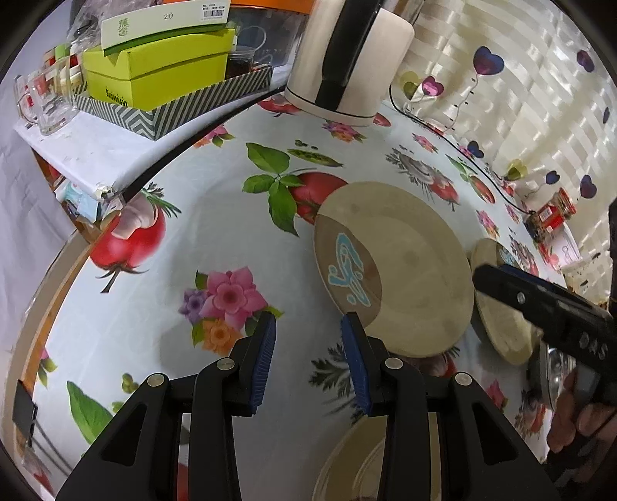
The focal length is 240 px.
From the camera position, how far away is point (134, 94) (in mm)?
152

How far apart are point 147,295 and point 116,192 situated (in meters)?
0.12

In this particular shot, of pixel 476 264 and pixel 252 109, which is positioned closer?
pixel 476 264

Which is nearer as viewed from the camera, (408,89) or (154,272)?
(154,272)

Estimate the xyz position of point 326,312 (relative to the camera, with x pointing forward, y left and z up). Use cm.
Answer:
(14.7, -1.3, -3.4)

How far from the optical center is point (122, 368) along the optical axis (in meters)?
0.10

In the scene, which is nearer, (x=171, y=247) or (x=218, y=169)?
(x=171, y=247)

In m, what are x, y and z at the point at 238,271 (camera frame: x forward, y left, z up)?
(0.146, 0.043, -0.008)

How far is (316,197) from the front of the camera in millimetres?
194

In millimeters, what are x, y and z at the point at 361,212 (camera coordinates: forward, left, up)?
(181, -43, 36)

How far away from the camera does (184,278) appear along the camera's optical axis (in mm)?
133

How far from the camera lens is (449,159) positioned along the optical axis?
344 mm

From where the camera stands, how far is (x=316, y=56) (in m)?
0.21

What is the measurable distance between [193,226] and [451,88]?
0.51 m

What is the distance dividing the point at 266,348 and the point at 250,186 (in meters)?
0.13

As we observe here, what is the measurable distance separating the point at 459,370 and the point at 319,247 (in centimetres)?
15.2

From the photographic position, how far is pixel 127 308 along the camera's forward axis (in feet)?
0.37

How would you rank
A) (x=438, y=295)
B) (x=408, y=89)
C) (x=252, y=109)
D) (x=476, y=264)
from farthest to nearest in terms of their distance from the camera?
(x=408, y=89)
(x=252, y=109)
(x=476, y=264)
(x=438, y=295)

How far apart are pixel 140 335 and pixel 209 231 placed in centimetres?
8.4

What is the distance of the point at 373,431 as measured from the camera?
105 millimetres

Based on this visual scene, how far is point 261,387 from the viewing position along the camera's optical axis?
79mm

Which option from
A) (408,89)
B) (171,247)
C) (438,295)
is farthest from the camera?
(408,89)

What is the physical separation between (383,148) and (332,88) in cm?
10.2
